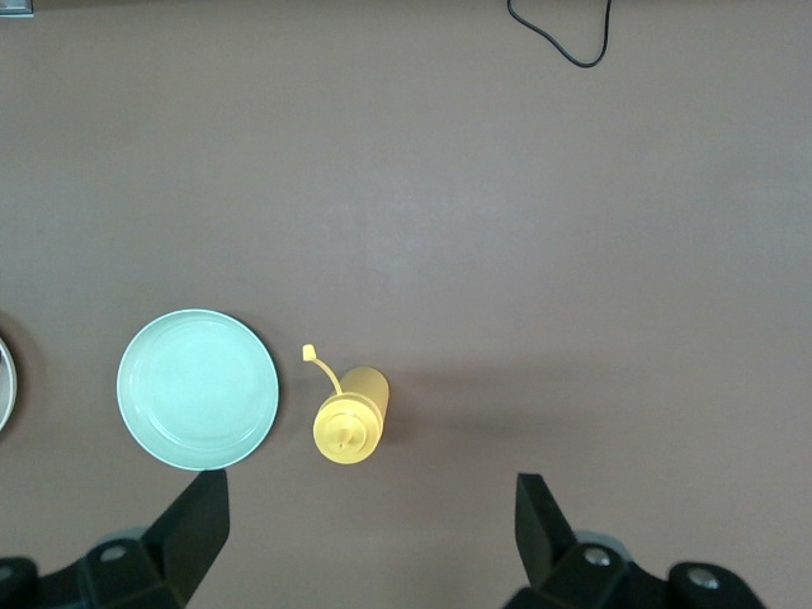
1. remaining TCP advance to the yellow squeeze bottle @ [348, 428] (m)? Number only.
0.271
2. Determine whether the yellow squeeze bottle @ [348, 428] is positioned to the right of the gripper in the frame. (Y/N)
N
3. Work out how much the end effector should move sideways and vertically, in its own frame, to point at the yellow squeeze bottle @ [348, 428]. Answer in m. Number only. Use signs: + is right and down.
[-0.042, 0.081]
